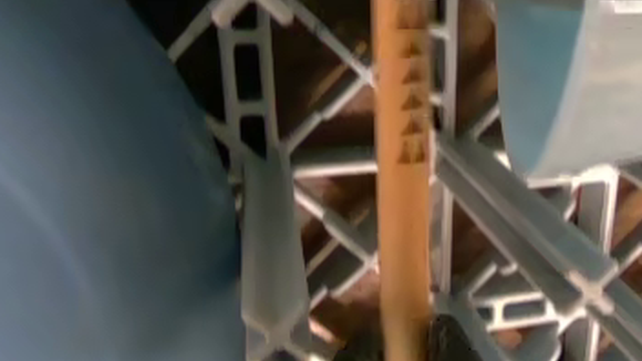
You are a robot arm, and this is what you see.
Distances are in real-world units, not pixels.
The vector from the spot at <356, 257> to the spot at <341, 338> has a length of 1.7in.
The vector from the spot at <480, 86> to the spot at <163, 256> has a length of 4.2in.
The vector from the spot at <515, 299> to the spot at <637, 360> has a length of 1.6in.
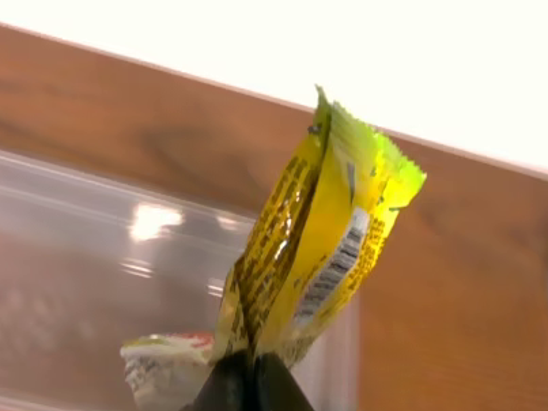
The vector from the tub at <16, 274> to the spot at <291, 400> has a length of 12.2in.
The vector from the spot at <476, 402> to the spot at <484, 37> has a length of 12.4in.
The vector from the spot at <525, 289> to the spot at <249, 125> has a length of 12.7in.
